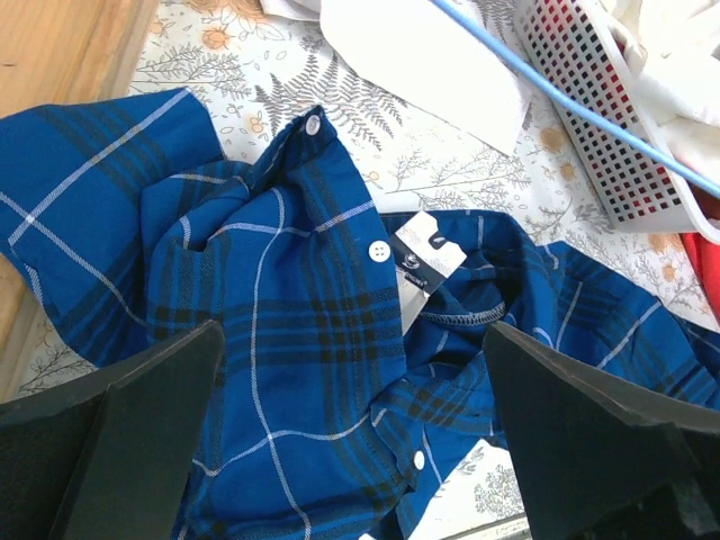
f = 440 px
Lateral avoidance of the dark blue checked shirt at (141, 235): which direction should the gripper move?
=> Right
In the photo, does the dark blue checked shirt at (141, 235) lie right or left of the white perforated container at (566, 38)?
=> Left
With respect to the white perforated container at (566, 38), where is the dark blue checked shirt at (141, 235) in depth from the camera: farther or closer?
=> Closer
